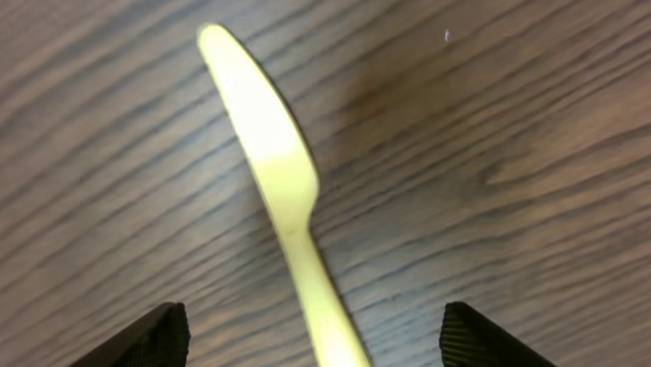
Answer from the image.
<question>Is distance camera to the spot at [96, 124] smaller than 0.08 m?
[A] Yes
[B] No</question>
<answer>[B] No</answer>
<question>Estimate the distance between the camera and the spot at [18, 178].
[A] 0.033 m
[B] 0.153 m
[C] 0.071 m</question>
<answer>[B] 0.153 m</answer>
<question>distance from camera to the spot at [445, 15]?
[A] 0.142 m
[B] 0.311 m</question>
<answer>[A] 0.142 m</answer>
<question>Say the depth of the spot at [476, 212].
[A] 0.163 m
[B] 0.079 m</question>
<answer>[A] 0.163 m</answer>
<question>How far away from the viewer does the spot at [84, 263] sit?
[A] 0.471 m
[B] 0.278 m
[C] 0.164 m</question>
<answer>[C] 0.164 m</answer>
